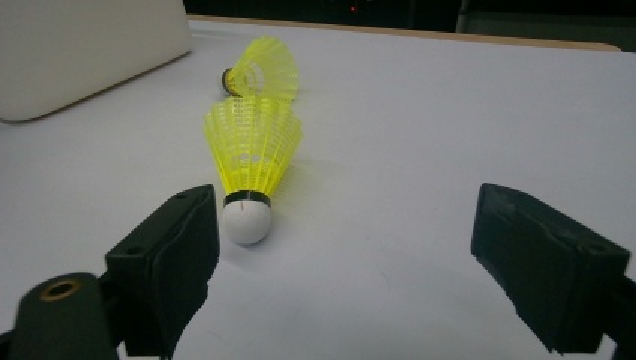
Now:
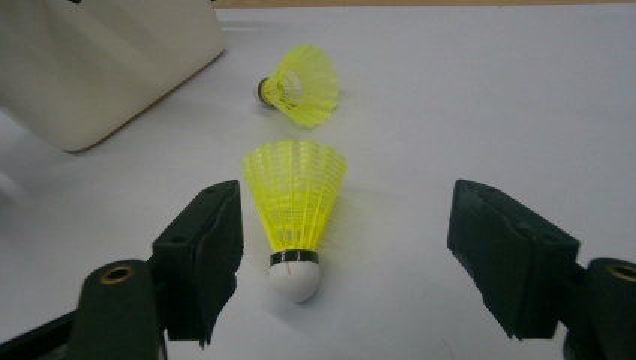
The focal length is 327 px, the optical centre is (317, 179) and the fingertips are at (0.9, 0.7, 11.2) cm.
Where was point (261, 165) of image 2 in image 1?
[223, 117]
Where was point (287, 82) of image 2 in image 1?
[251, 75]
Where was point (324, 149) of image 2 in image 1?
[284, 108]
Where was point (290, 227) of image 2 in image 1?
[246, 171]
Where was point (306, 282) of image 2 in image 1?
[259, 221]
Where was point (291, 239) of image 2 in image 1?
[246, 182]
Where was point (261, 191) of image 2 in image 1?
[221, 140]
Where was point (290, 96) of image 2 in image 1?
[253, 88]
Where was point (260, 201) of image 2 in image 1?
[218, 150]
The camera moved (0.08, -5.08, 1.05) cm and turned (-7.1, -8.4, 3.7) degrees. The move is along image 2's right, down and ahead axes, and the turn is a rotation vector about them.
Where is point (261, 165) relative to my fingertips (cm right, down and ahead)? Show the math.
Same point in image 1: (223, 117)
Lens distortion: small
Without the rotation = (223, 117) rotated by (7.1, 8.4, -3.7) degrees = (266, 81)
Disparity in y = 81 - 165 = -84 px
Pixels from centre = 81 - 179 = -98 px
Depth = (focal length · move down - pixels from centre · move ahead) / disparity = (327 · (-5.08) - (-98) · 1.05) / (-84) = (-1661.16 - (-102.9)) / (-84) = -1558.26 / (-84) = 18.6 cm
Right of the camera = (x - centre x) · depth / focal length = (261 - 317) · 18.6 / 327 = -3.2 cm
Down from the camera = (y - centre y) · depth / focal length = (165 - 179) · 18.6 / 327 = -0.8 cm
Offset = (right, down, depth) - fingertips = (-3.2, -0.8, 18.6) - (0.9, 0.7, 11.2) = (-4.1, -1.5, 7.4) cm
If I closed now, would that point be between the fingertips? no
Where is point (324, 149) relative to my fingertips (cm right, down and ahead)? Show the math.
Same point in image 1: (284, 108)
Lens distortion: small
Without the rotation = (284, 108) rotated by (7.1, 8.4, -3.7) degrees = (326, 65)
Disparity in y = 65 - 149 = -84 px
Pixels from centre = 65 - 179 = -114 px
Depth = (focal length · move down - pixels from centre · move ahead) / disparity = (327 · (-5.08) - (-114) · 1.05) / (-84) = (-1661.16 - (-119.7)) / (-84) = -1541.46 / (-84) = 18.4 cm
Right of the camera = (x - centre x) · depth / focal length = (324 - 317) · 18.4 / 327 = 0.4 cm
Down from the camera = (y - centre y) · depth / focal length = (149 - 179) · 18.4 / 327 = -1.7 cm
Offset = (right, down, depth) - fingertips = (0.4, -1.7, 18.4) - (0.9, 0.7, 11.2) = (-0.5, -2.4, 7.2) cm
If I closed now, would that point be between the fingertips? no
